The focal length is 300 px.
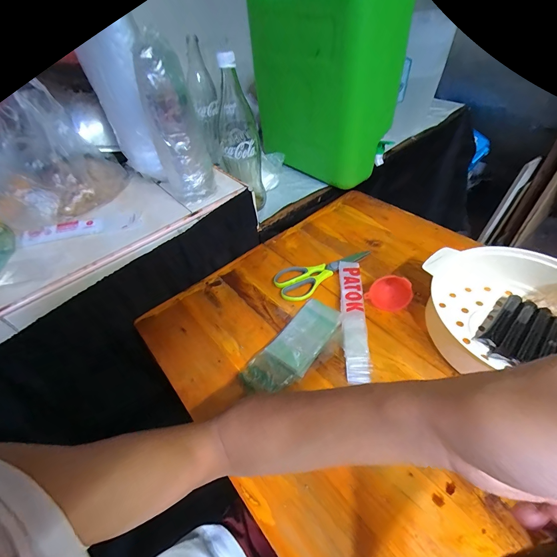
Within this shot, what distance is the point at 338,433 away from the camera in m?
0.203

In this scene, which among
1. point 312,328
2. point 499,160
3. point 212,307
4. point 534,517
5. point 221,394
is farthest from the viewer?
point 499,160

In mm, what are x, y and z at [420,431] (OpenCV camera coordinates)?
(73, 78, 152)

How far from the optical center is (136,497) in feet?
0.749

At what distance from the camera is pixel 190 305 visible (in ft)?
1.792

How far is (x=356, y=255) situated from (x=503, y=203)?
3.869 ft

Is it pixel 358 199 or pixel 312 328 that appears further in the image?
pixel 358 199

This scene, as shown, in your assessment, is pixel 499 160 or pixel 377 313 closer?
pixel 377 313

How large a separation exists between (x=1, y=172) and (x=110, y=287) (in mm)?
235

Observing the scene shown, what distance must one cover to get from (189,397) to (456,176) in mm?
1164

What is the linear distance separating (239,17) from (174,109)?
65.1 centimetres

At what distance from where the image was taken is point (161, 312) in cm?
53.4

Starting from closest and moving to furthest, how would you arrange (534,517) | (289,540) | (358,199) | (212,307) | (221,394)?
(534,517) < (289,540) < (221,394) < (212,307) < (358,199)

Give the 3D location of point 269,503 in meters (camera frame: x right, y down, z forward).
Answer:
(-0.010, 0.255, 0.335)

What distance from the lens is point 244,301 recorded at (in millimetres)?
545

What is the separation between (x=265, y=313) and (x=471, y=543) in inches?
14.62

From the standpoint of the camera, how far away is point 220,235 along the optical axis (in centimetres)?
53.4

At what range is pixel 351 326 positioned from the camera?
470 millimetres

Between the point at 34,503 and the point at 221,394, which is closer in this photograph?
the point at 34,503

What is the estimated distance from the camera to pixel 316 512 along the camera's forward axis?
0.327m

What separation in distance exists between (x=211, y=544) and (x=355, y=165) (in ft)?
2.388

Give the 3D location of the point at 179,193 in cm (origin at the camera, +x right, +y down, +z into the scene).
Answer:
(-17.7, -15.2, 52.9)

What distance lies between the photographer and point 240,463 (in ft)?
0.918
